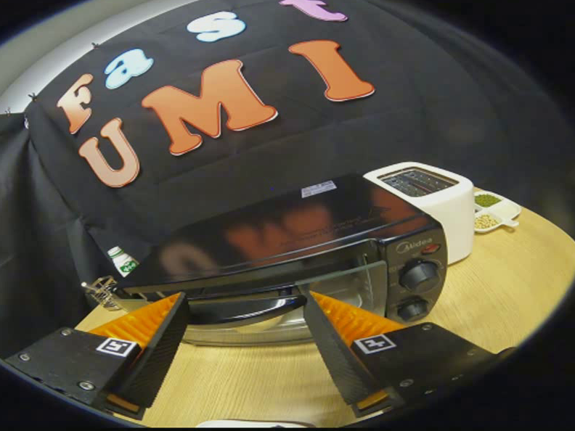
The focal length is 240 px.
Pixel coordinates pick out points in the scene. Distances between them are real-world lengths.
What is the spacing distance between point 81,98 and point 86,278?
100.7cm

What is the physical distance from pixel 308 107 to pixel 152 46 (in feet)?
2.025

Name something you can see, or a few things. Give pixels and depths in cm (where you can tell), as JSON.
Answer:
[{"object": "white divided dish", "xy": [494, 212]}, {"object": "black toaster oven", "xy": [284, 235], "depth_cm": 22.2}, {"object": "wooden table", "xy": [240, 387], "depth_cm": 21.8}, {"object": "white pop-up toaster", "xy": [433, 199], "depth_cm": 26.2}]

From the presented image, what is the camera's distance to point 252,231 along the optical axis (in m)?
0.260

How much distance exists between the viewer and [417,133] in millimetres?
660

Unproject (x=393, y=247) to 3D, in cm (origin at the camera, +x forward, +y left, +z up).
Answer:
(15.5, -7.6, -2.5)

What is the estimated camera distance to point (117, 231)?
2.913 feet

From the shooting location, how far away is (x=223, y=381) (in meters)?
0.233

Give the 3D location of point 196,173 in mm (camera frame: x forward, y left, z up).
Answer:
(751, 305, 167)

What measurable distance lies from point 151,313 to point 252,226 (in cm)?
18.1

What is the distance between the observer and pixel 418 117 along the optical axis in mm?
634

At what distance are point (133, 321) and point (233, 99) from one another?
2.361 ft

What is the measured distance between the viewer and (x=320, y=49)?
0.546m

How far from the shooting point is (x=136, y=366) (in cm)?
5.7

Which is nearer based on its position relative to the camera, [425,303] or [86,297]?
[425,303]

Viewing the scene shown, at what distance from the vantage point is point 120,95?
59.9cm

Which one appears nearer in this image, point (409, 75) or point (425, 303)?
point (425, 303)

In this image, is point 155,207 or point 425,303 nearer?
point 425,303
